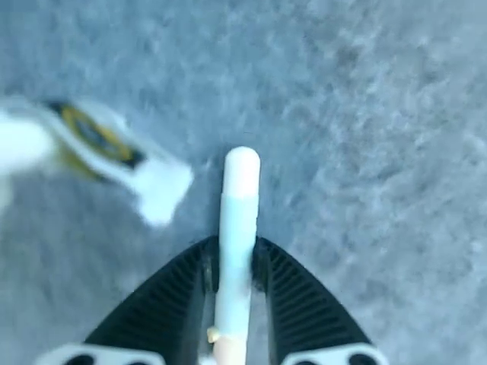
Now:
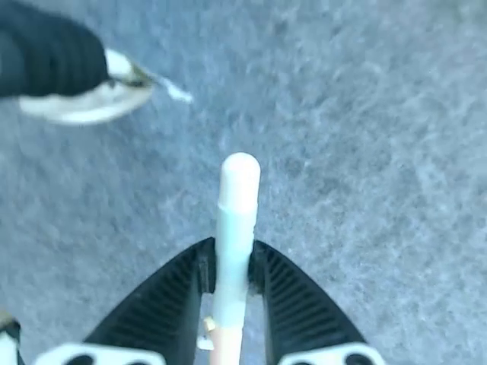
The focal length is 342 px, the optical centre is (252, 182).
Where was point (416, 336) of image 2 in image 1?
out of view
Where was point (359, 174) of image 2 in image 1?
[420, 285]
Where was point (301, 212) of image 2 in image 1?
hidden
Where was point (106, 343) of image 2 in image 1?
on the gripper
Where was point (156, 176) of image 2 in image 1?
[114, 241]
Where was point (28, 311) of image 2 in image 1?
out of view
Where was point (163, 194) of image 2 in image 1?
[123, 268]
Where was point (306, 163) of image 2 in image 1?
[346, 259]
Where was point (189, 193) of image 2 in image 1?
hidden
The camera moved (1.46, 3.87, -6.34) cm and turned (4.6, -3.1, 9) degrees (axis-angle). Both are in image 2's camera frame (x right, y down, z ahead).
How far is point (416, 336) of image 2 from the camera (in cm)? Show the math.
In image 1: out of view, so can't triangulate
Depth ≈ 19.0 cm
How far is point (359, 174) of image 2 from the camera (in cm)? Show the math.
In image 1: (420, 285)
Lens distortion: small
Corrected for the turn = (420, 285) rotated by (-4.6, 3.1, -9) degrees = (465, 288)
Shift in y = 288 - 174 = 114 px
Pixels from centre = 288 - 182 = 106 px
Depth = (focal length · move down - pixels from centre · move ahead) / shift = (342 · 3.87 - 106 · (-6.34)) / 114 = (1323.54 - (-672.04)) / 114 = 1995.58 / 114 = 17.5 cm
